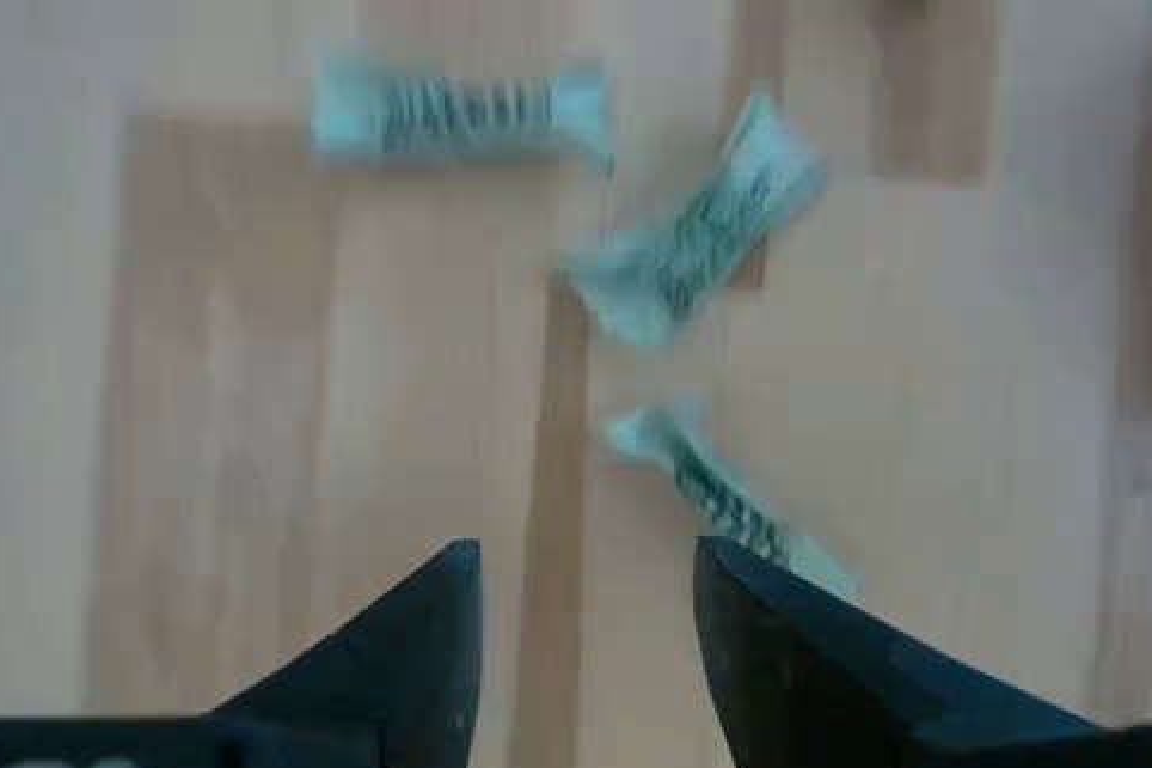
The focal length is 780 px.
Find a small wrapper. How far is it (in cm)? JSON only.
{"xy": [395, 116], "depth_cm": 15.0}
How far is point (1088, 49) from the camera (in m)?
0.16
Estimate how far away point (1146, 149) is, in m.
0.16
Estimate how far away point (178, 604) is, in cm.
16.2
